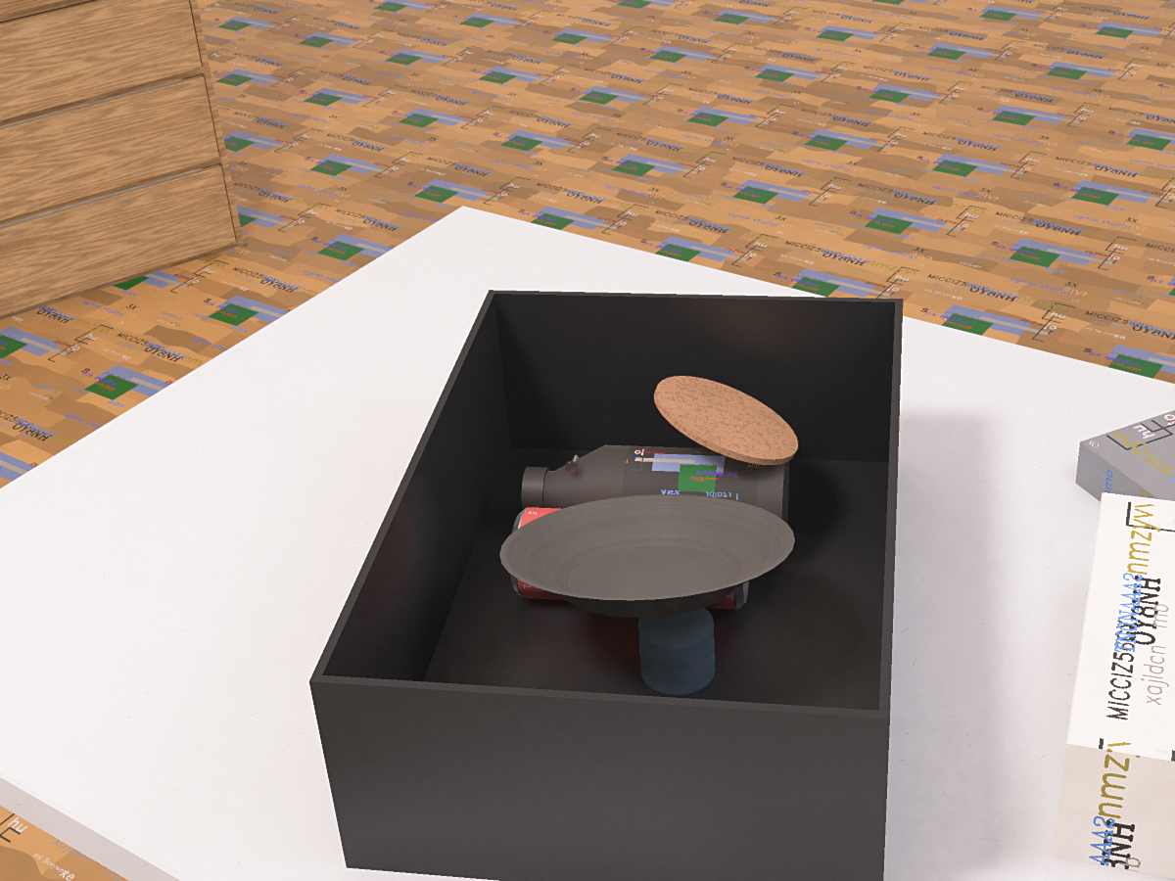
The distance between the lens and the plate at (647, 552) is 37.3 in.
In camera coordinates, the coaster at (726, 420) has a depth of 39.8 in.
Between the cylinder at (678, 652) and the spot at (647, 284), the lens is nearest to the cylinder at (678, 652).
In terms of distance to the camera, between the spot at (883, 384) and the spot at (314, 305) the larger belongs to the spot at (314, 305).
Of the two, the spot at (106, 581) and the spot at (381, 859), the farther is the spot at (106, 581).
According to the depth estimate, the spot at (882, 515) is 41.5 in from the camera.
